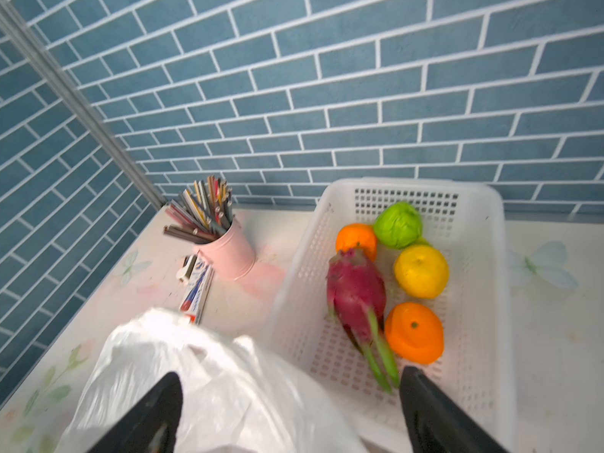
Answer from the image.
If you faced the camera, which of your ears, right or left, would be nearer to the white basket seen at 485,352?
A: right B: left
B: left
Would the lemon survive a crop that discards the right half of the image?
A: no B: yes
A: no
